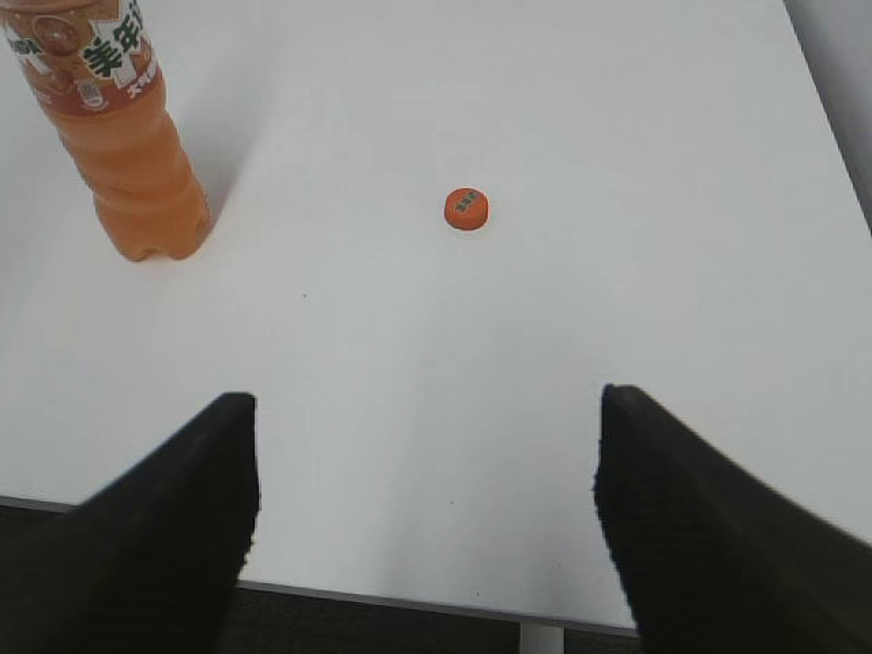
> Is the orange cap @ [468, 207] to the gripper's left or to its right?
Right
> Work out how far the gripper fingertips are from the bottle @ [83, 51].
Around 28.2 centimetres
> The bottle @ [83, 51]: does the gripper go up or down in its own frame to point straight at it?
Up
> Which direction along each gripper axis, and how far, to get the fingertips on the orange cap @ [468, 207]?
2.9 centimetres right, 5.2 centimetres down, 32.4 centimetres forward
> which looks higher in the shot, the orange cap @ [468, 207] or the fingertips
The orange cap @ [468, 207]
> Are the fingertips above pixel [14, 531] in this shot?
Yes
